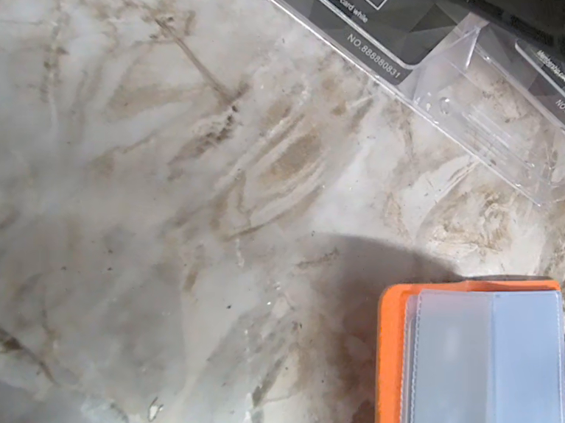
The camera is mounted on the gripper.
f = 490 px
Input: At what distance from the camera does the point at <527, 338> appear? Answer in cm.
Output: Around 21.8 cm.
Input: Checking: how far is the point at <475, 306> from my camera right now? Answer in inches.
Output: Estimated at 7.4 in.
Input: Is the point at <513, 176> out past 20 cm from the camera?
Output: yes
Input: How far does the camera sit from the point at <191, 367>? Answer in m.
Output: Roughly 0.163 m.
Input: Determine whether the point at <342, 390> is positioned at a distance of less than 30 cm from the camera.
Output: yes
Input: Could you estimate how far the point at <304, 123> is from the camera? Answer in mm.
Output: Close to 187 mm.
